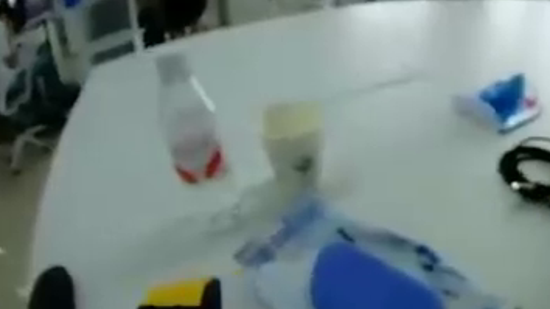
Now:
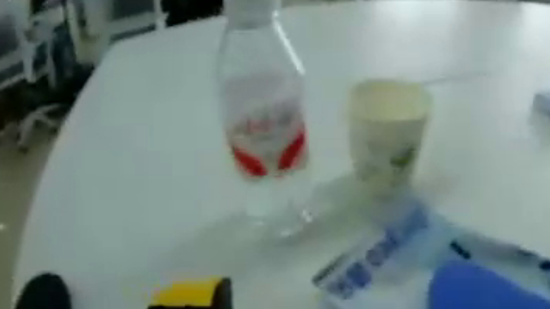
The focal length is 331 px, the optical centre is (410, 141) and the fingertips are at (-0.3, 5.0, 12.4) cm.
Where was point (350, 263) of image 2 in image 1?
[259, 244]
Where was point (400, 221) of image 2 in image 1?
[295, 213]
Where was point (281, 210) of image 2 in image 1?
[217, 208]
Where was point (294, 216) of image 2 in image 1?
[227, 213]
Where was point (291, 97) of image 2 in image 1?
[207, 127]
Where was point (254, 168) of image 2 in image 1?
[188, 178]
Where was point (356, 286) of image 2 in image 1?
[263, 261]
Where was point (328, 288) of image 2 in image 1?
[244, 263]
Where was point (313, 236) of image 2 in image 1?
[242, 228]
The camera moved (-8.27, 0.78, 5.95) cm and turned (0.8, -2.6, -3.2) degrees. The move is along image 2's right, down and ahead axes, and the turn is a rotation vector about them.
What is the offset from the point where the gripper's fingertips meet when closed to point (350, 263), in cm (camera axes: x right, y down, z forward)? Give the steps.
Same point in image 1: (259, 244)
Lens distortion: too large to triangulate
Depth ≈ 18.9 cm
Right of the camera ≈ -3.6 cm
Down from the camera ≈ 7.4 cm
From the fingertips = (right, down, depth) - fingertips = (-3.6, 7.4, 18.9) - (-0.3, 5.0, 12.4) = (-3.3, 2.4, 6.5) cm
Between the fingers? no
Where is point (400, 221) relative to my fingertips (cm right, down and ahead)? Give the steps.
Same point in image 1: (295, 213)
Lens distortion: too large to triangulate
Depth ≈ 21.7 cm
Right of the camera = (x - centre x) · depth / focal length = (400 - 410) · 21.7 / 331 = -0.7 cm
Down from the camera = (y - centre y) · depth / focal length = (221 - 141) · 21.7 / 331 = 5.2 cm
From the fingertips = (right, down, depth) - fingertips = (-0.7, 5.2, 21.7) - (-0.3, 5.0, 12.4) = (-0.4, 0.2, 9.3) cm
Between the fingers? no
